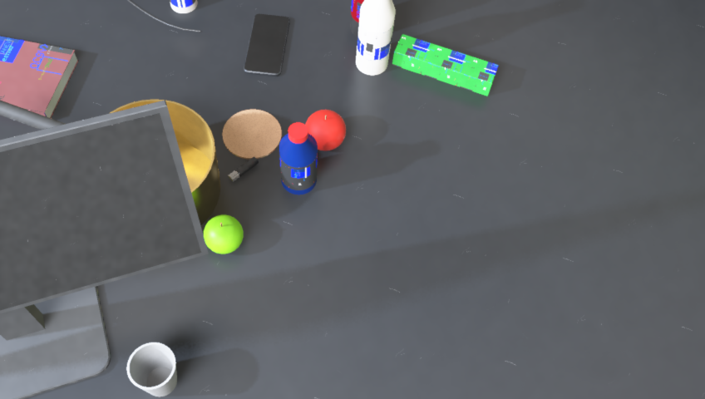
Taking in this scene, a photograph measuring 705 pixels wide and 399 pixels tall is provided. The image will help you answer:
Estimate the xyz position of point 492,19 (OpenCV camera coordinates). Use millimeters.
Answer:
(276, -355, 1451)

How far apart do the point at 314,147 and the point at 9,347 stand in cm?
53.9

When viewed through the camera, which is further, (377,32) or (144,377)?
(377,32)

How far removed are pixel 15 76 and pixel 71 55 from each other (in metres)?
0.10

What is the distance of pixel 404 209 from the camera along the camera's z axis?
123.4 centimetres

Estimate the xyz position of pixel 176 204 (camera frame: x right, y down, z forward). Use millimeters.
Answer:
(-215, 6, 899)

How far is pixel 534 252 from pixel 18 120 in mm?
842

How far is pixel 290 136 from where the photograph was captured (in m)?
1.12

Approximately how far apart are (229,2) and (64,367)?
749mm

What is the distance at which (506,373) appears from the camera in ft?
3.63

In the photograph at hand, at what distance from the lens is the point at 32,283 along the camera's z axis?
37.20 inches

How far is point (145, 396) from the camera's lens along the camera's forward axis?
3.485ft

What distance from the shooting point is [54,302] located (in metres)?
1.11

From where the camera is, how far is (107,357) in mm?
1076

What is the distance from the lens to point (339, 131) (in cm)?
123.9

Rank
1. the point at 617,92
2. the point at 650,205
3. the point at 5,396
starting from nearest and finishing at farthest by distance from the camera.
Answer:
the point at 5,396 < the point at 650,205 < the point at 617,92

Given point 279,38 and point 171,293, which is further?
point 279,38
